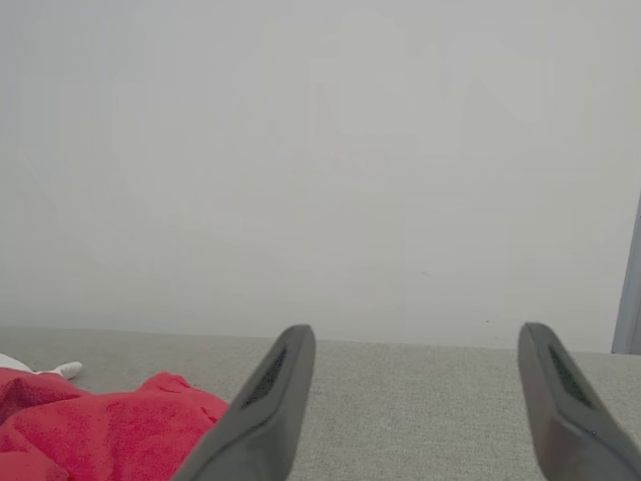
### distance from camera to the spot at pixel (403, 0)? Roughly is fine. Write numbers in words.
Fifty-three centimetres

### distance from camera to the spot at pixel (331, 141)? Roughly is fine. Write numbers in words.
Fifty-nine centimetres

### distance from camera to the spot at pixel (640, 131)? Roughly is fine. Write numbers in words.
Fifty-two centimetres

